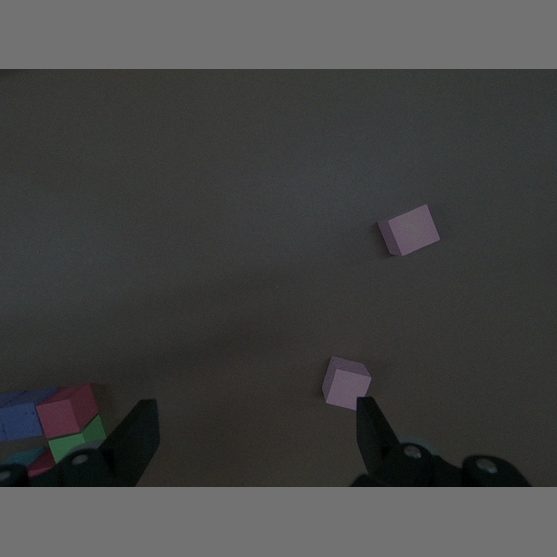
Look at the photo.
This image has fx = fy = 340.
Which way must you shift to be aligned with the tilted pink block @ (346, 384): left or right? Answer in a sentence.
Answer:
From the hand's current position, the tilted pink block @ (346, 384) is to the right.
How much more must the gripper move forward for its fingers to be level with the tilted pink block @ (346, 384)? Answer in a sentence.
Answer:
The fingertips would draw even with the tilted pink block @ (346, 384) after a forward move of 14.2 inches.
